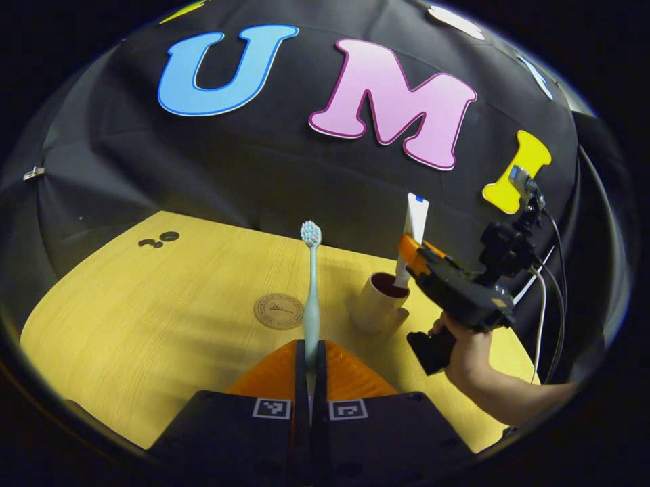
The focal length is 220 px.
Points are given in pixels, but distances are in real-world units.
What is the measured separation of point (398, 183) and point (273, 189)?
1.010ft

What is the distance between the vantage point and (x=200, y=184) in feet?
1.597

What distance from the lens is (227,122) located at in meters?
0.376

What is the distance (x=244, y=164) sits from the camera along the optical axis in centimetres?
45.7

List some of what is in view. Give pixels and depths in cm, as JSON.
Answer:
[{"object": "desktop", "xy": [152, 325], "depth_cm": 23.0}]

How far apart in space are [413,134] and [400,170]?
0.359 feet

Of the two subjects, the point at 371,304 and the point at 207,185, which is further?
the point at 207,185

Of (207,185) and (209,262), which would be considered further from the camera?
(207,185)

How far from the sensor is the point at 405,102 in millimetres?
363

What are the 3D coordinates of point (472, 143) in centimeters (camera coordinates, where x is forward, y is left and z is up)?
(41.0, -39.2, 29.9)

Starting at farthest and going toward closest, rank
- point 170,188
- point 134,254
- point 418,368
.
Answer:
point 170,188 → point 134,254 → point 418,368

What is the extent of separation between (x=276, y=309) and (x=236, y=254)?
200mm

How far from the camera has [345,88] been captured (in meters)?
0.347

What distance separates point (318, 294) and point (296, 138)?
0.383 metres

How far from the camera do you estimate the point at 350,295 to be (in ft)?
1.463

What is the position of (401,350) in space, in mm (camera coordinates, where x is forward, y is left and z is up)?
(323, -139, -212)

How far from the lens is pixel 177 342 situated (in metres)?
0.226

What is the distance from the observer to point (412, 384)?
0.831 feet
